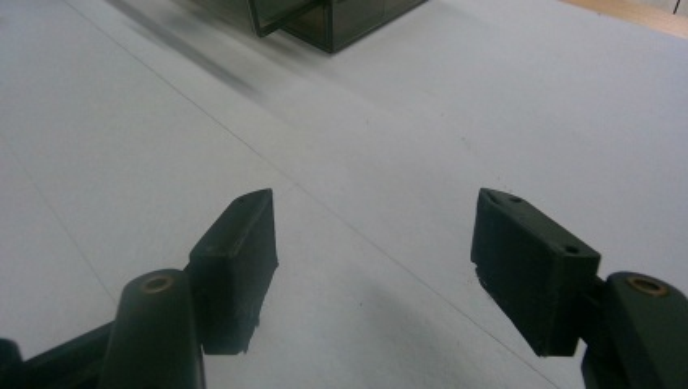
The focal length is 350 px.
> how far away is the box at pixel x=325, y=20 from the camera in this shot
It's 23 cm away.
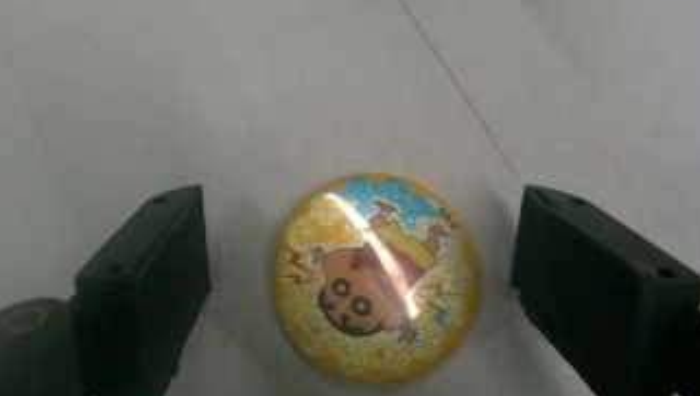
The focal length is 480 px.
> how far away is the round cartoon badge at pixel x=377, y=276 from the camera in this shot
It's 10 cm away.
